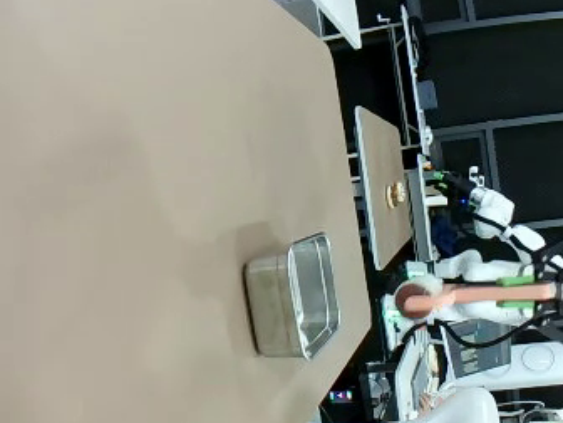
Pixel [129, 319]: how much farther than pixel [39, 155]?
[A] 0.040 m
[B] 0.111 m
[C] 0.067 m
C
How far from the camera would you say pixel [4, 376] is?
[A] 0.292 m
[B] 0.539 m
A
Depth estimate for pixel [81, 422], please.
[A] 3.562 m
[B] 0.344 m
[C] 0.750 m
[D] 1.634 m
B
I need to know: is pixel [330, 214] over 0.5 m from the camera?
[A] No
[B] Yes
B
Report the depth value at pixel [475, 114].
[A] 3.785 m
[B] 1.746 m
A
